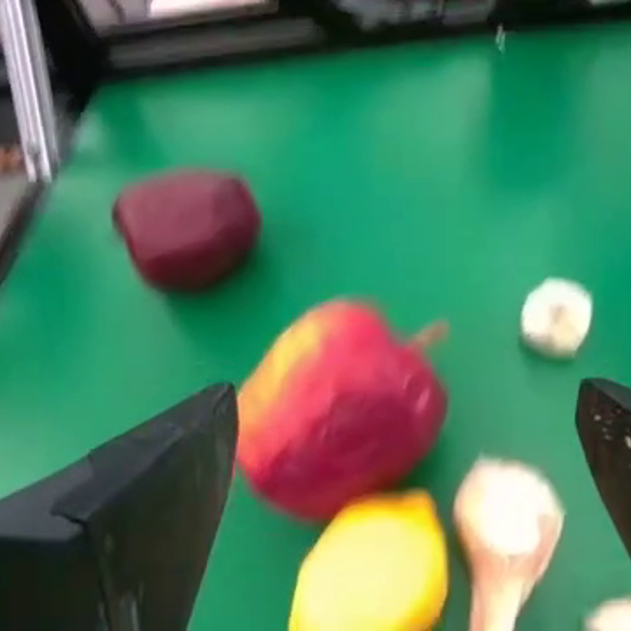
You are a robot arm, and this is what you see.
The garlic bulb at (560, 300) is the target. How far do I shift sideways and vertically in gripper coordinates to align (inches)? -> Right by 3.6 inches, down by 1.3 inches.
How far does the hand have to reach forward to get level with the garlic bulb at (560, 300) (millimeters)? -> 154 millimeters.
